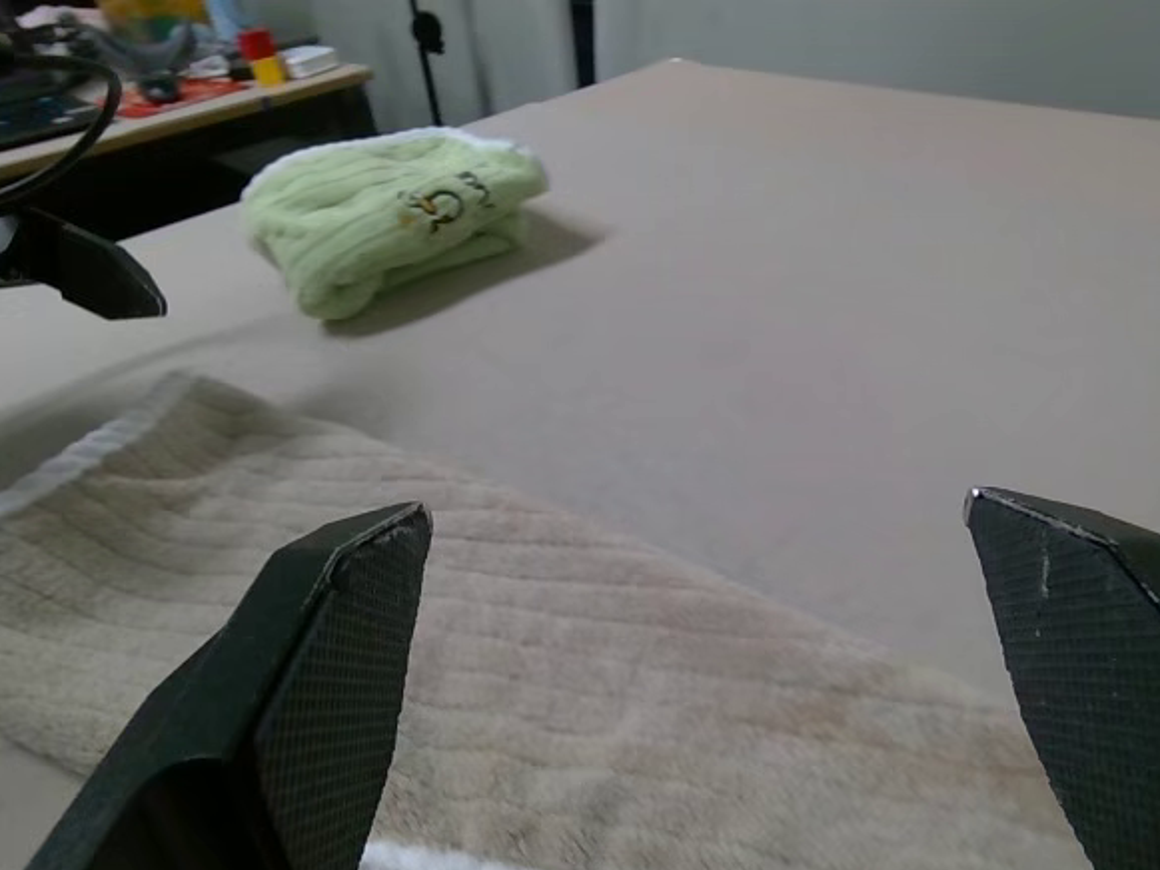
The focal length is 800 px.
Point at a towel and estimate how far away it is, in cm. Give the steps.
Position in the image: (360, 218)
Edge pixels: (267, 258), (525, 149)
Size in the image = √((525 - 267)² + (258 - 149)²) = 280 px
Actual size ≈ 15.7 cm
Depth = focal length × actual size / size in the image = 800 × 15.7 / 280 = 44.9 cm
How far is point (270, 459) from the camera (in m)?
0.322
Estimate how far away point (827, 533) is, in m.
0.258
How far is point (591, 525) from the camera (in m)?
0.270
